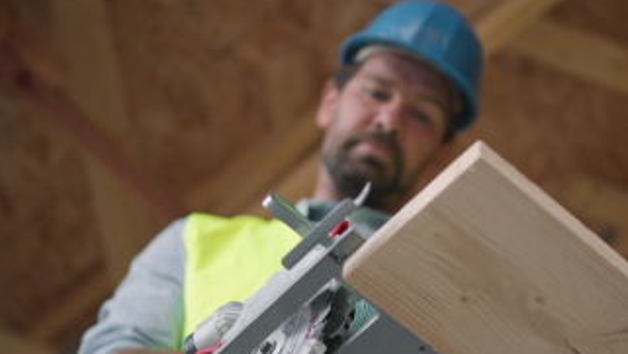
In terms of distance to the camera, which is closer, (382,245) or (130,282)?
(382,245)

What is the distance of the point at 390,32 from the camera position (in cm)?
265

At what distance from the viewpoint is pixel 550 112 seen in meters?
3.21

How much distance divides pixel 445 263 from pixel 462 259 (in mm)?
16

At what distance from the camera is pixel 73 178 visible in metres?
3.25

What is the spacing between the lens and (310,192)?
2.97 meters

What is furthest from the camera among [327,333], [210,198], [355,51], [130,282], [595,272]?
[210,198]

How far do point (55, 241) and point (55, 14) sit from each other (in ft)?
2.18

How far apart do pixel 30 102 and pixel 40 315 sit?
65 cm

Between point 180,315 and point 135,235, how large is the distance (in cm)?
112

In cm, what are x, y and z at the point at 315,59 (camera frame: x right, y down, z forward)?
(1, -33, 319)

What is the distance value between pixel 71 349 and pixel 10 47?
884 mm

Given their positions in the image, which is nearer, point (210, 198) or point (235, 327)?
point (235, 327)

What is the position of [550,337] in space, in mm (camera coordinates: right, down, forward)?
(211, 143, 996)

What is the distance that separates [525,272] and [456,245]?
0.07 metres

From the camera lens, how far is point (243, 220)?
2.35m

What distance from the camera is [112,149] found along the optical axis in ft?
10.4

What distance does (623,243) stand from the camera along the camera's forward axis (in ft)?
10.6

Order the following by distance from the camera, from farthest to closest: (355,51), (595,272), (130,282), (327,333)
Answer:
(355,51), (130,282), (327,333), (595,272)

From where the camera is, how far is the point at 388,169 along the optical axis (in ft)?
8.07

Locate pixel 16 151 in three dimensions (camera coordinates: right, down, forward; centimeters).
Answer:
(-81, -7, 320)

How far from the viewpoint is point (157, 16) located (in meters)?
3.14

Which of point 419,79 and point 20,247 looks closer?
point 419,79
